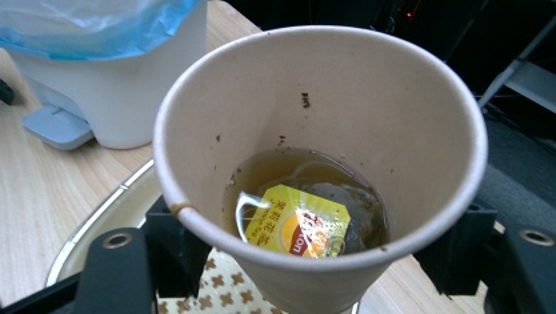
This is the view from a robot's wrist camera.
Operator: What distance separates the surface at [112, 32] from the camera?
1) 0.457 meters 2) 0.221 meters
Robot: 2) 0.221 meters
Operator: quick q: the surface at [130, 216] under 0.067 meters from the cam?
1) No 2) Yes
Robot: 1) No
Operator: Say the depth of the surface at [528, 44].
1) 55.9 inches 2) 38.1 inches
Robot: 1) 55.9 inches
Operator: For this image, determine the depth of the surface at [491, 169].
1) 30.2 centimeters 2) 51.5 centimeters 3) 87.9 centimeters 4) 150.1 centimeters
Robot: 4) 150.1 centimeters
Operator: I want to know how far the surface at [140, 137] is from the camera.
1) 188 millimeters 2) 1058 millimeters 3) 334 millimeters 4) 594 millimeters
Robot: 3) 334 millimeters
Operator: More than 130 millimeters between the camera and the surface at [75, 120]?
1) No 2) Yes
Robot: 2) Yes
